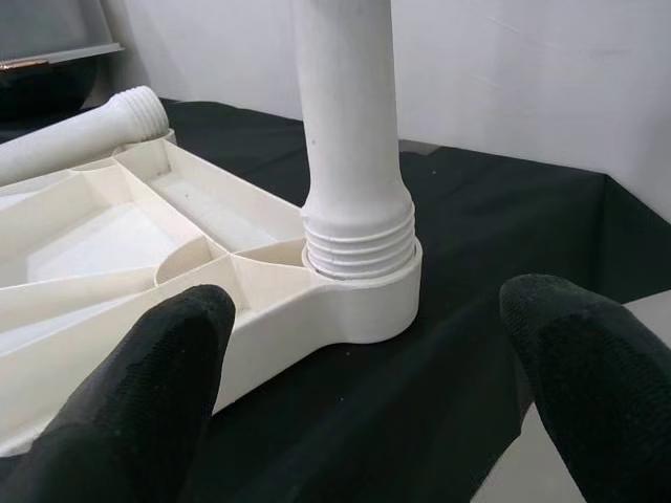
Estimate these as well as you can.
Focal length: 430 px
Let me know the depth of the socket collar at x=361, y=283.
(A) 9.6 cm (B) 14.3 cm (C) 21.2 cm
(C)
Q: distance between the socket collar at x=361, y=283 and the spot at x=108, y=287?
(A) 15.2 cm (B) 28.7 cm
(A)
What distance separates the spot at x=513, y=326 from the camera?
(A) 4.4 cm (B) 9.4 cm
(B)
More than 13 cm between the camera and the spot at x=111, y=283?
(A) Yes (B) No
(A)
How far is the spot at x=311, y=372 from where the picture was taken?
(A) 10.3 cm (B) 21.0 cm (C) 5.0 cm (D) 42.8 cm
(B)
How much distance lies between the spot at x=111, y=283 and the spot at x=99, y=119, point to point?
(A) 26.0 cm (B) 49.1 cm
(A)
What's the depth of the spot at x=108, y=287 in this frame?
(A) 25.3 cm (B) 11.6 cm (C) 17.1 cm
(A)
